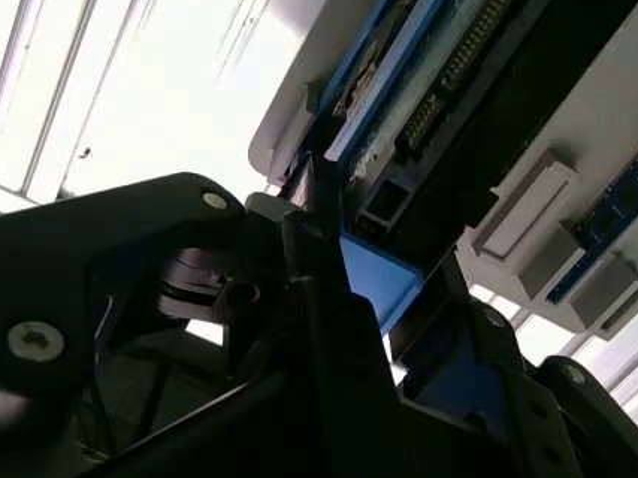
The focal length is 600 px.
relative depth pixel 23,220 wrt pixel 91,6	-0.17 meters
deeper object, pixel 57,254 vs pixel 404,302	pixel 404,302
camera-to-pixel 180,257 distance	0.10 meters
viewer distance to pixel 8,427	0.06 meters
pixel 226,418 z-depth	0.07 meters
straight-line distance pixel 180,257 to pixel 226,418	0.04 meters
